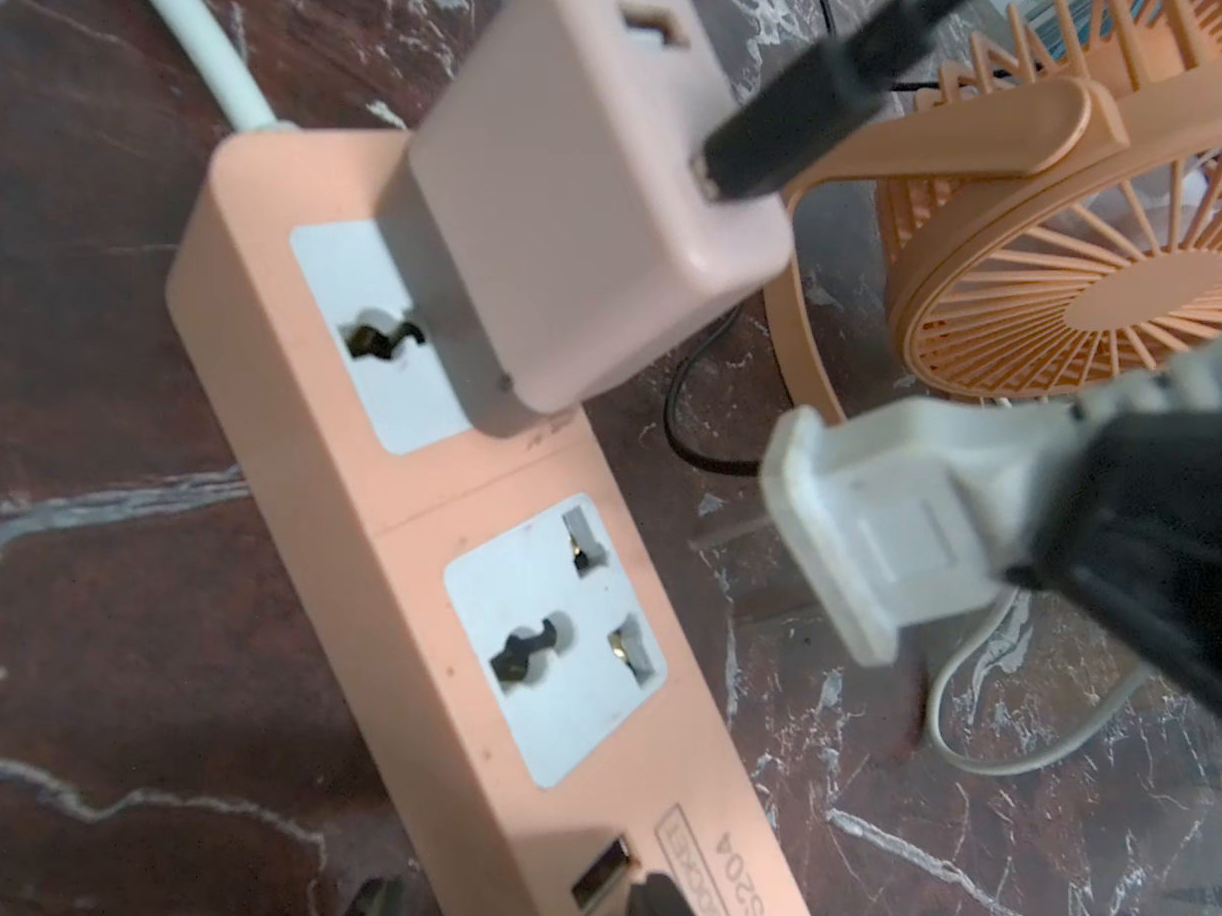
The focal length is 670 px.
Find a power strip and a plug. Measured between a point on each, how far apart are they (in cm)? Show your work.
Power strip: pixel (486, 605), depth ≈ 9.9 cm
Plug: pixel (565, 246), depth ≈ 8.1 cm
Gap in the image plane ≈ 4.4 cm
Depth gap = 9.9 − 8.1 = 1.8 cm
Total distance = √(gap in the image plane² + depth gap²) = √(4.4² + 1.8²) = 4.8 cm
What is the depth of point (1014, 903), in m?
0.227
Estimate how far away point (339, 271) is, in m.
0.097
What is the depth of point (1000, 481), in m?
0.067
